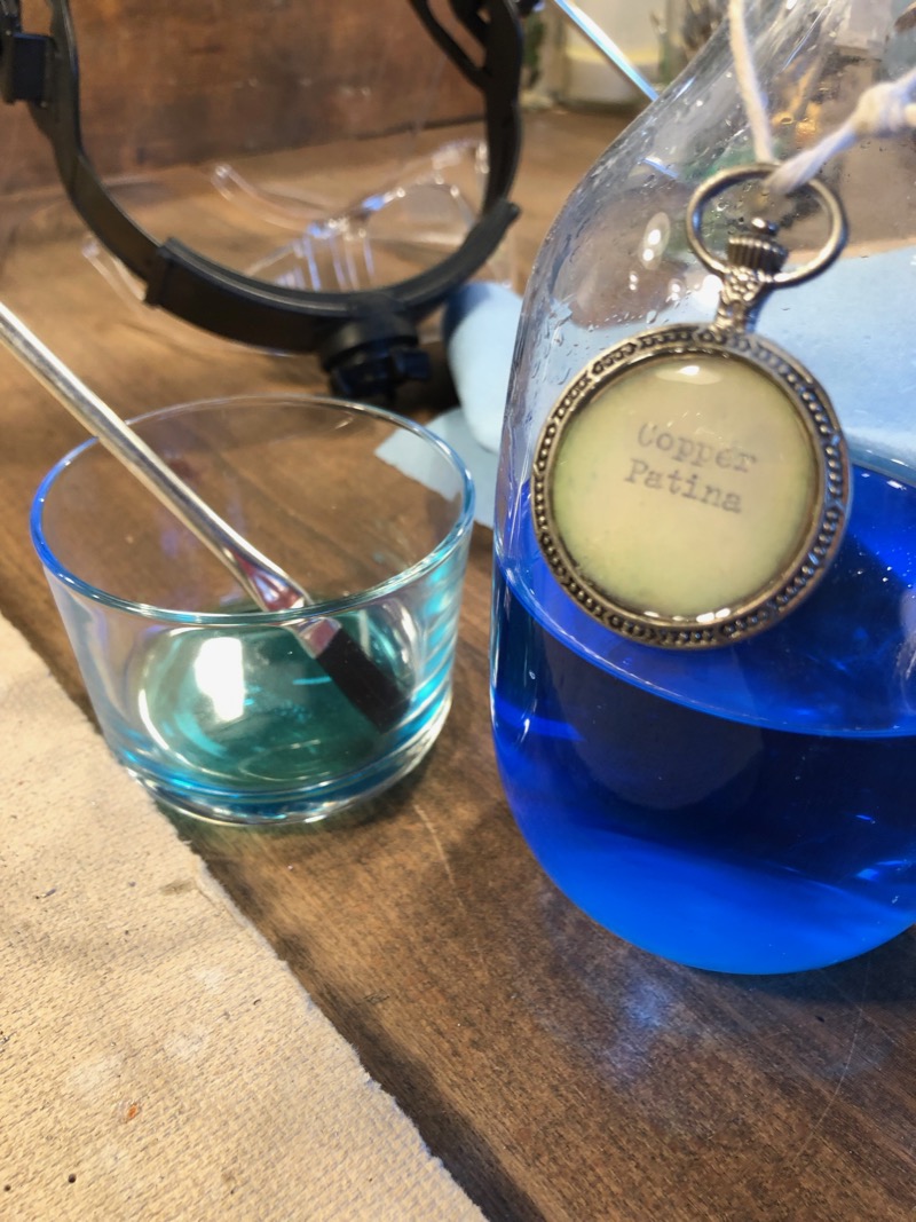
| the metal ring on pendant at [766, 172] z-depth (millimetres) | 189 |
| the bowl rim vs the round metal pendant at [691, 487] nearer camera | round metal pendant |
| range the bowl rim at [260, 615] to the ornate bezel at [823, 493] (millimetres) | 100 |
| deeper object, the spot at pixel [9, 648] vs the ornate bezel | spot at pixel [9, 648] |
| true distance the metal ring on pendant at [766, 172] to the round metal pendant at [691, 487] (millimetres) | 38 |
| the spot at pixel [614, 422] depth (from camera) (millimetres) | 196 |
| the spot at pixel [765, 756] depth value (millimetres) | 211 |
